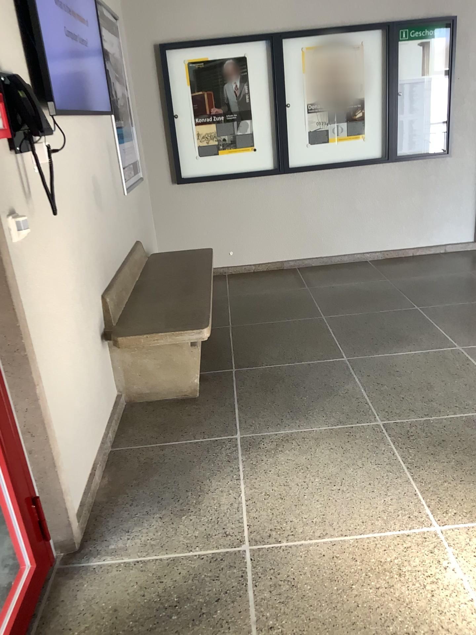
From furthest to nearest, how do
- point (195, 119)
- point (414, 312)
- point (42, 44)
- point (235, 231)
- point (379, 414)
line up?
point (235, 231), point (195, 119), point (414, 312), point (379, 414), point (42, 44)

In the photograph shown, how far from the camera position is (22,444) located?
171 cm

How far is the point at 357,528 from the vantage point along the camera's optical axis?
1898mm

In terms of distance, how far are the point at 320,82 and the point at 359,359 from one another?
2.63m

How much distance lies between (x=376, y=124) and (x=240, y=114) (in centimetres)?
119

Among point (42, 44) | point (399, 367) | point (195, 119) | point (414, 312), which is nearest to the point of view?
point (42, 44)

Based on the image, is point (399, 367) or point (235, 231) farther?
point (235, 231)

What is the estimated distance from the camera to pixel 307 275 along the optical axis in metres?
4.74

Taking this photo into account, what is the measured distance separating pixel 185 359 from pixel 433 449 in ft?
4.23

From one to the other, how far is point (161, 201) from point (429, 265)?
8.11 feet

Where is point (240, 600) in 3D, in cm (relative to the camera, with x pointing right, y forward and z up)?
(0, 166, -89)

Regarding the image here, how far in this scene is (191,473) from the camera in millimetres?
2289

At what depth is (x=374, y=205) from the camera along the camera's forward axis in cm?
494

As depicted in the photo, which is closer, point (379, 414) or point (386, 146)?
point (379, 414)

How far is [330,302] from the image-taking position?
4.06m

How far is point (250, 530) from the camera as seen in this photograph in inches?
76.1

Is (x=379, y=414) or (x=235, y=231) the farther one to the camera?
(x=235, y=231)

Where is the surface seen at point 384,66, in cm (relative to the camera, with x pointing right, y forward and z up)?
(123, 448, 210)

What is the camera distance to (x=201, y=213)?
192 inches

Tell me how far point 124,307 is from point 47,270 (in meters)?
1.04

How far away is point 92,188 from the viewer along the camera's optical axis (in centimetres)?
281

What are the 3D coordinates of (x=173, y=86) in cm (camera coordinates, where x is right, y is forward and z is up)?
(-55, 448, 193)

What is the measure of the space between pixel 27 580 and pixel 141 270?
225 centimetres
